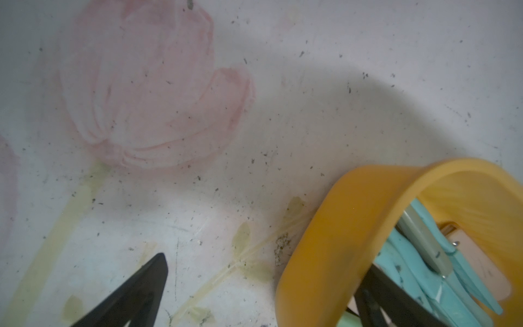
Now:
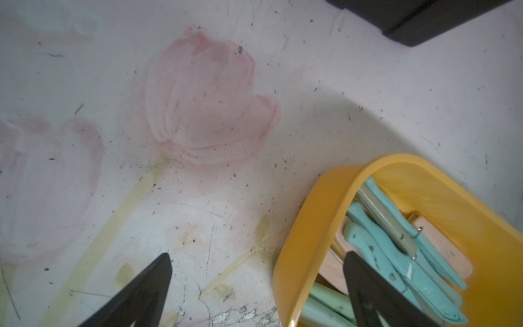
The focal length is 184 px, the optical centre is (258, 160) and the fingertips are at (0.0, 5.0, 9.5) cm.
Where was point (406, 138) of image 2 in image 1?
[425, 111]
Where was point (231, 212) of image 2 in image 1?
[199, 224]
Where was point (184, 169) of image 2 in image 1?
[130, 176]
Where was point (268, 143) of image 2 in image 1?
[241, 133]
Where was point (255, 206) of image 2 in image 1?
[229, 214]
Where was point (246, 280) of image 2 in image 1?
[225, 300]
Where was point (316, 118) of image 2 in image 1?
[304, 93]
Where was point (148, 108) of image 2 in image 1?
[68, 100]
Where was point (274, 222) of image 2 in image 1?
[255, 231]
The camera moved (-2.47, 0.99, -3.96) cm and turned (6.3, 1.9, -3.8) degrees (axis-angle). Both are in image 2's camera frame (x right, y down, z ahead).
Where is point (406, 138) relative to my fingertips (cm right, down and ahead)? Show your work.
In image 1: (425, 111)
Lens distortion: small
With the camera's turn undone = (425, 111) rotated by (-6.3, -1.9, 3.8) degrees = (413, 144)
Parallax in x = 413 - 406 = 7 px, too small to triangulate
Depth by eye ~ 20.2 cm
Right of the camera ~ 16.2 cm
Down from the camera ~ -2.2 cm
From the fingertips = (right, down, depth) - fingertips = (16.2, -2.2, 20.2) - (0.0, 5.0, 9.5) = (16.2, -7.2, 10.7) cm
Would the fingertips close on that exact spot? no
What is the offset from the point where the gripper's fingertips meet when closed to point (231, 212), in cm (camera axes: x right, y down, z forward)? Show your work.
In image 1: (199, 224)
Lens distortion: small
With the camera's turn undone = (199, 224) rotated by (-6.3, -1.9, 3.8) degrees = (184, 244)
Parallax in x = 184 - 231 = -47 px
Pixels from centre = 184 - 258 = -74 px
Depth = (focal length * move right - pixels from centre * move ahead) / parallax = (184 * (-2.47) - (-74) * (-3.96)) / (-47) = (-454.48 - 293.04) / (-47) = -747.52 / (-47) = 15.9 cm
Right of the camera ~ -2.4 cm
Down from the camera ~ 4.2 cm
From the fingertips = (right, down, depth) - fingertips = (-2.4, 4.2, 15.9) - (0.0, 5.0, 9.5) = (-2.4, -0.8, 6.4) cm
Would the fingertips close on that exact spot? no
